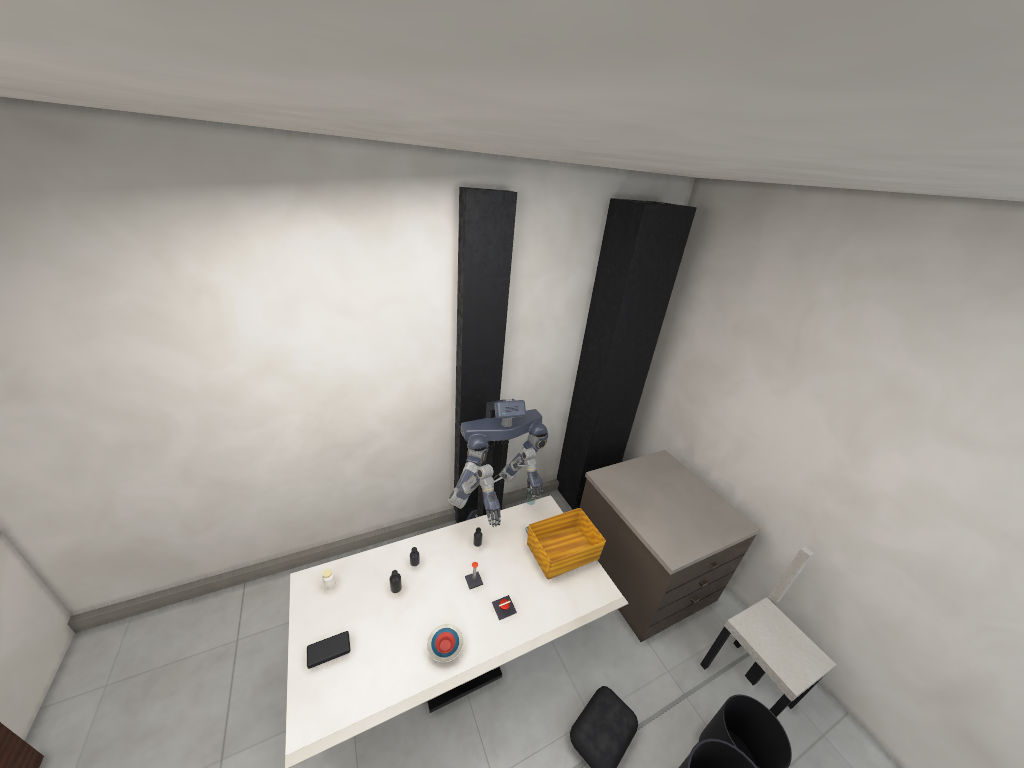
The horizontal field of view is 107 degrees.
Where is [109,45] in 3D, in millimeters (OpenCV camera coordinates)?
(-360, -302, 341)

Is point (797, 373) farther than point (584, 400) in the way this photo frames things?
No

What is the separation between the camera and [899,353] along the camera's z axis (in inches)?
73.06

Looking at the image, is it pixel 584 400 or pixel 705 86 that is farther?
pixel 584 400

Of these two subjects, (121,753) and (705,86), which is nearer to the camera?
(705,86)

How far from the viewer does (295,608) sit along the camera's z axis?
181.7 centimetres

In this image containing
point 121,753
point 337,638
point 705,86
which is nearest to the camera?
point 705,86

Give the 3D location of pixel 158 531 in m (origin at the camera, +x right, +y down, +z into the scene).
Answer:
(-2.102, 0.877, 2.270)

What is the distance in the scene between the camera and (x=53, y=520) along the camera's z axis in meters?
2.003

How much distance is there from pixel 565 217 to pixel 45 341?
263.4 centimetres

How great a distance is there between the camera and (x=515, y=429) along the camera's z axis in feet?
7.794

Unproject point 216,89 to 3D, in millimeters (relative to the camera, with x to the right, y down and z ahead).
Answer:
(-438, -436, 565)

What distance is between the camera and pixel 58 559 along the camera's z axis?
2.106 m

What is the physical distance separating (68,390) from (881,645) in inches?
170.37

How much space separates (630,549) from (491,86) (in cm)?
265.8

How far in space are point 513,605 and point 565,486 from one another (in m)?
1.715

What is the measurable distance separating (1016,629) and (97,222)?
4.219m

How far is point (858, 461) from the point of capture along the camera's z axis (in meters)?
2.067

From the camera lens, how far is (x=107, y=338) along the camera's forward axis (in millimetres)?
1742

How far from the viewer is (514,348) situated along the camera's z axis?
2739mm

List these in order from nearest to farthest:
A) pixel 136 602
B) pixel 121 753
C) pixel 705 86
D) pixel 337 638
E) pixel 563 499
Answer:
pixel 705 86 < pixel 337 638 < pixel 121 753 < pixel 136 602 < pixel 563 499

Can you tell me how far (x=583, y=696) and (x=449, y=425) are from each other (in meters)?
1.859

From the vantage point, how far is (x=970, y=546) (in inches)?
68.12
